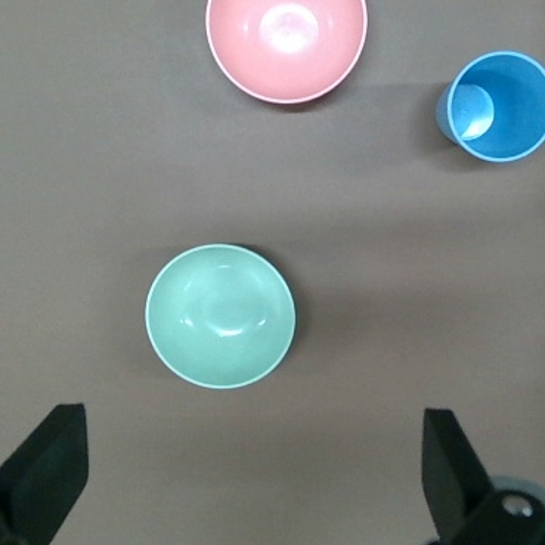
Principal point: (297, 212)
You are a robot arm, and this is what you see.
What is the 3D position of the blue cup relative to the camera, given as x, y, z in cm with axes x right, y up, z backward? [18.4, 9.5, -53.0]
